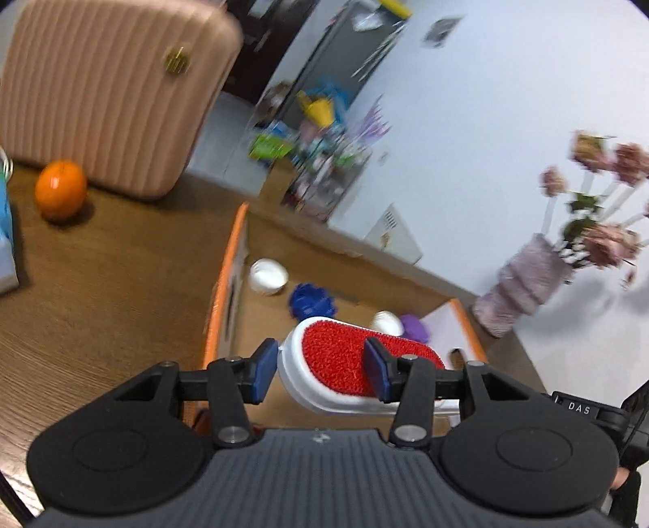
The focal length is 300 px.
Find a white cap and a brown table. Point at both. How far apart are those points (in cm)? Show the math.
White cap: at (268, 275), depth ≈ 33.3 cm
Brown table: at (113, 263), depth ≈ 24.5 cm
Difference across the image ≈ 14.4 cm
Depth difference = 33.3 - 24.5 = 8.8 cm
Straight-line distance = sqrt(difference across the image^2 + depth difference^2) = sqrt(14.4^2 + 8.8^2) = 16.9 cm
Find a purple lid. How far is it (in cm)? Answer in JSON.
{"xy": [415, 327], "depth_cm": 41.5}
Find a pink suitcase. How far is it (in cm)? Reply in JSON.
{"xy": [110, 88], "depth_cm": 21.2}
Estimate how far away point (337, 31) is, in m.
2.102
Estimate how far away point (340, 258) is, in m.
0.364
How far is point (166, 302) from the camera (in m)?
0.254
